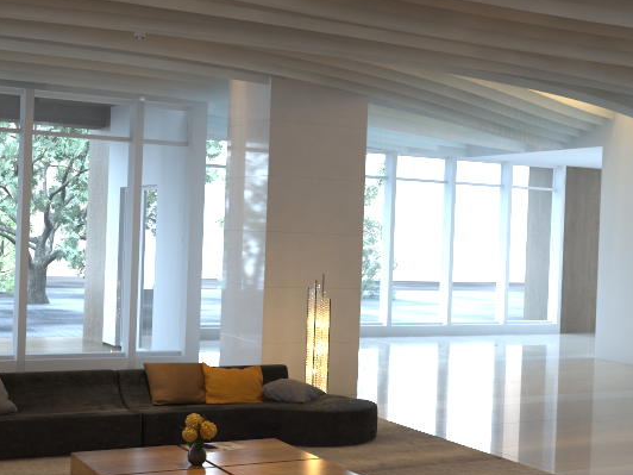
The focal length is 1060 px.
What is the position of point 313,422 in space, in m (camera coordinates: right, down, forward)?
(-0.02, 1.59, 9.12)

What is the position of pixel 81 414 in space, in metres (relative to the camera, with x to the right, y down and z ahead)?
(-1.90, 1.44, 8.66)

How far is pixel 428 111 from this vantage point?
13.6 meters

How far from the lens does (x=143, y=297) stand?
550 inches

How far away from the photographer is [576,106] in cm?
1570

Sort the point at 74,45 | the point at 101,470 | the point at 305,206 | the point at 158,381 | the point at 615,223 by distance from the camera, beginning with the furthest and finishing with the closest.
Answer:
the point at 615,223
the point at 305,206
the point at 74,45
the point at 158,381
the point at 101,470

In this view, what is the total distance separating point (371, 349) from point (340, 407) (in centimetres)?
819

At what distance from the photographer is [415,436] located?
9783mm

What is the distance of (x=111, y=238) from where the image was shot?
1377 centimetres

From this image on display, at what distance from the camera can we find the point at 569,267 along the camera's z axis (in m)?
21.9

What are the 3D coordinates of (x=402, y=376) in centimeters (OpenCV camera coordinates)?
(116, 187, 1411)

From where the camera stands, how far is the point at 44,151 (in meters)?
13.4

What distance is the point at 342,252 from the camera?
40.2 ft

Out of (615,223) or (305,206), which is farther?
(615,223)

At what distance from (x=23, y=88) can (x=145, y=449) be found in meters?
6.60

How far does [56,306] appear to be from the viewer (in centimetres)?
1346

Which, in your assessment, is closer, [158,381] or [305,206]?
[158,381]

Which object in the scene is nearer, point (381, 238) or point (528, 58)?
point (528, 58)

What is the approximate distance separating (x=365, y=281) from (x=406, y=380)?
20.5 feet

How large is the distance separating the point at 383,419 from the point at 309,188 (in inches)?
114

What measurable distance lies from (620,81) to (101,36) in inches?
202

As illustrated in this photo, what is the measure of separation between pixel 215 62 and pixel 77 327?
15.4 feet

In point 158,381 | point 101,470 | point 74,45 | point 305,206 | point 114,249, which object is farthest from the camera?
point 114,249
